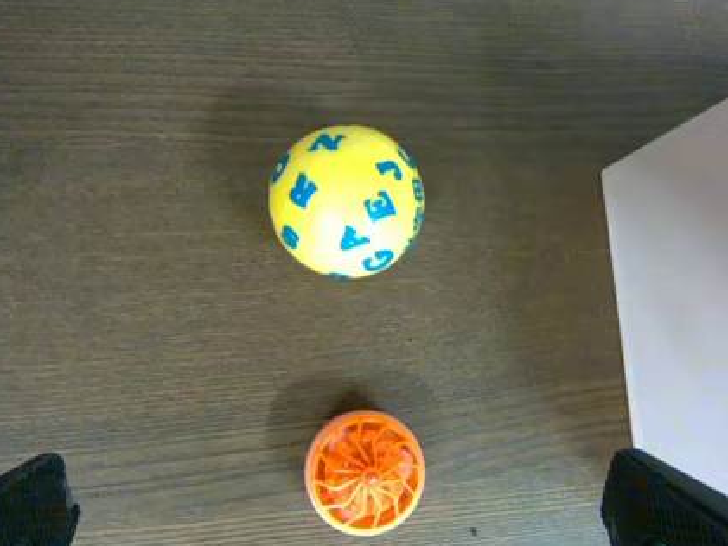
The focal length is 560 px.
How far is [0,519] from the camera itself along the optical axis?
7.4 centimetres

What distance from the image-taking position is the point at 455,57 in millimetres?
306

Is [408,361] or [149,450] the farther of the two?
[408,361]

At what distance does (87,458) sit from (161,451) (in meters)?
0.032

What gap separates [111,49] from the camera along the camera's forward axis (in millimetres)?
276

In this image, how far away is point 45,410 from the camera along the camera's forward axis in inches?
9.60

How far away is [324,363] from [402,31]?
0.181 metres

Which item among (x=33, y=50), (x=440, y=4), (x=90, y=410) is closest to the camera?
(x=90, y=410)

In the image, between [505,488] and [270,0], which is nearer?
[505,488]

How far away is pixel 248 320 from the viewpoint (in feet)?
0.869

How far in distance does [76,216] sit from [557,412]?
25.3 cm

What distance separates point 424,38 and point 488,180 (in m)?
0.084

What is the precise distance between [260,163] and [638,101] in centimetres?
21.4

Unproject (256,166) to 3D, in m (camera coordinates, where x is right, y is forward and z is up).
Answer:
(-0.053, 0.278, 0.053)

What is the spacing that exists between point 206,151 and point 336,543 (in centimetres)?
19.7

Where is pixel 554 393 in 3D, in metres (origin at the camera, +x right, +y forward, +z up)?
(0.095, 0.284, -0.061)

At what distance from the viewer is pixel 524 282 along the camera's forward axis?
11.47 inches

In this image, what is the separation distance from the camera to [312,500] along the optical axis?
234 mm

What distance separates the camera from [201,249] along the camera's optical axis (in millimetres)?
267

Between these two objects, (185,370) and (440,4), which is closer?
(185,370)

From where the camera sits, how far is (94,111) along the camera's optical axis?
0.269 meters

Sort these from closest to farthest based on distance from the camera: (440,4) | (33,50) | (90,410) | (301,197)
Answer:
1. (301,197)
2. (90,410)
3. (33,50)
4. (440,4)

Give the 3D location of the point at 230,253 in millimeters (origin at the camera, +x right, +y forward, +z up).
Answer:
(-64, 269, 9)
